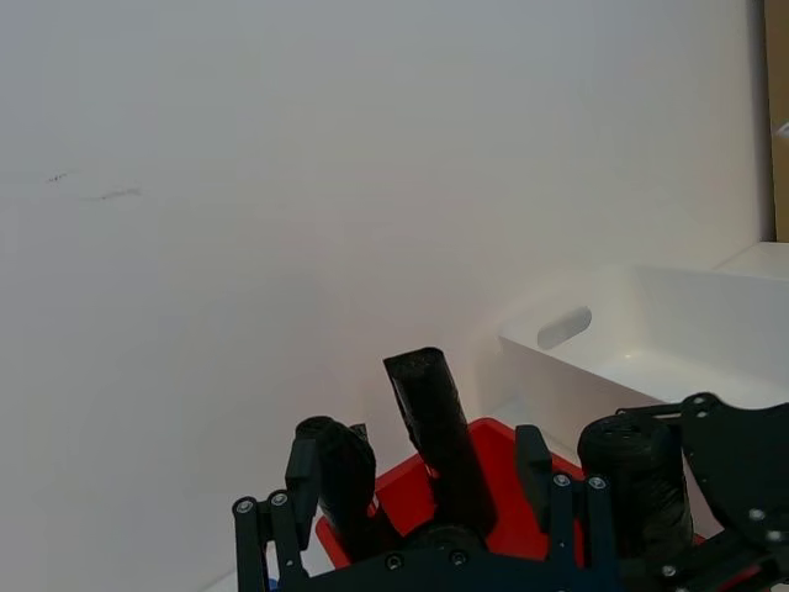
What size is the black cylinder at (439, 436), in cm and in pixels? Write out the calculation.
True span ≈ 15.0 cm
Edges: (412, 351), (469, 527)
Apparent span = √((469 - 412)² + (527 - 351)²) = 185 px
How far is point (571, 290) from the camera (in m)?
0.561
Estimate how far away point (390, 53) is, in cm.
45.5
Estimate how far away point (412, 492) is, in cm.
40.4
